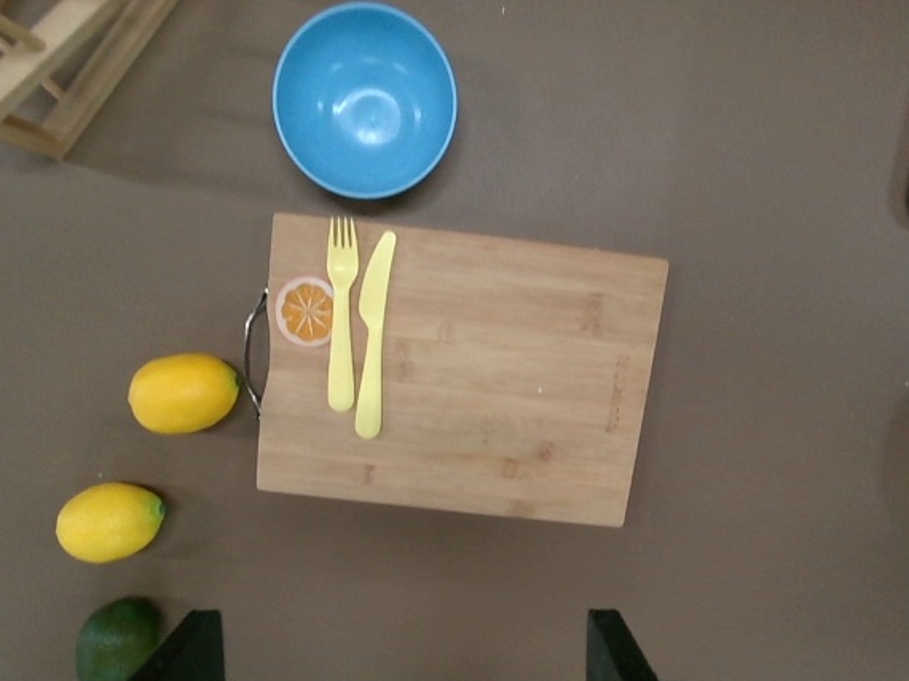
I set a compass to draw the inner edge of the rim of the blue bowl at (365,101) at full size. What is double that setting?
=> about 12.8 centimeters
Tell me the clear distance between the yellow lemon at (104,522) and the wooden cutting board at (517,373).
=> about 7.9 centimeters
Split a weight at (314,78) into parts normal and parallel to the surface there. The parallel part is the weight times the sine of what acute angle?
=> about 43 degrees
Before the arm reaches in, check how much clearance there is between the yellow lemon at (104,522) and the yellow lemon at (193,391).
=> about 6.0 centimeters
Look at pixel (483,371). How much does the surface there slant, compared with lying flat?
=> about 1 degree
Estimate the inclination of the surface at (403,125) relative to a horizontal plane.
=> about 18 degrees
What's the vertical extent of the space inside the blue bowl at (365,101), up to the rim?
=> about 3.8 centimeters
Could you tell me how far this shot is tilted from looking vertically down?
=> about 6 degrees
